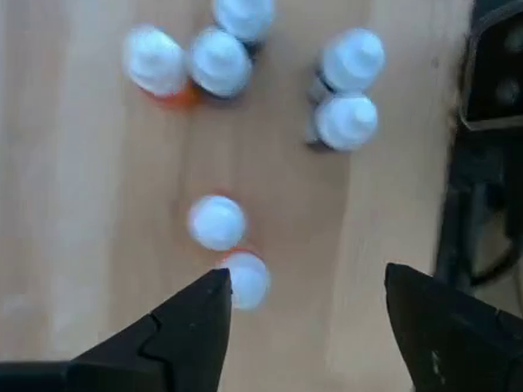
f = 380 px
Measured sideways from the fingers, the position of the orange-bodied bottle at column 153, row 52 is 45 millimeters to the left.
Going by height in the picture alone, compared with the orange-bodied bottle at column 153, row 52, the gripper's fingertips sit lower.
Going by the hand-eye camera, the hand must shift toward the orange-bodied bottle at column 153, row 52 up.
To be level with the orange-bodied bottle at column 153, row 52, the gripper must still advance 25 millimeters.
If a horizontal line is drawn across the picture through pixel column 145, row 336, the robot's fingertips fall above it.
